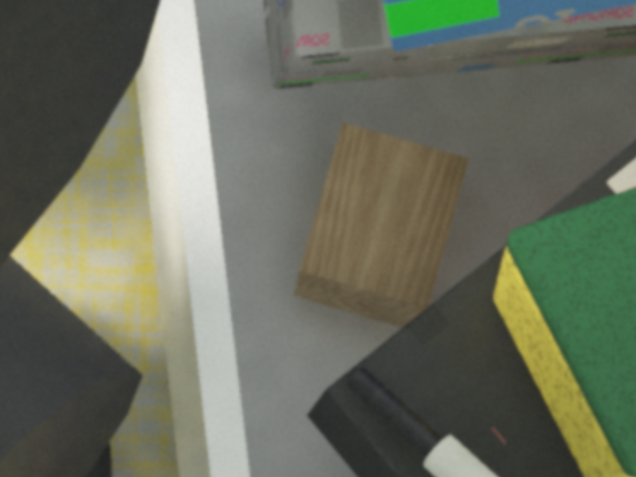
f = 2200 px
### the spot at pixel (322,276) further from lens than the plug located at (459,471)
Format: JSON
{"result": true}

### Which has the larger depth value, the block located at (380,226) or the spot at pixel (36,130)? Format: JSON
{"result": "block located at (380,226)"}

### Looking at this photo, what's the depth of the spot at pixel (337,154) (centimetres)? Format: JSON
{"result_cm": 67.3}

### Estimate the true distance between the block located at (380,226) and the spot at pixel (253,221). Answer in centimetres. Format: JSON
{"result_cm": 4.6}

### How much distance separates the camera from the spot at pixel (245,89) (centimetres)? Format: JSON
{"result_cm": 70.6}

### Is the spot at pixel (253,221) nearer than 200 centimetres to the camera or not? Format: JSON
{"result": true}

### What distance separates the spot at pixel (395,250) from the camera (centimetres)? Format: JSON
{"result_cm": 66.5}

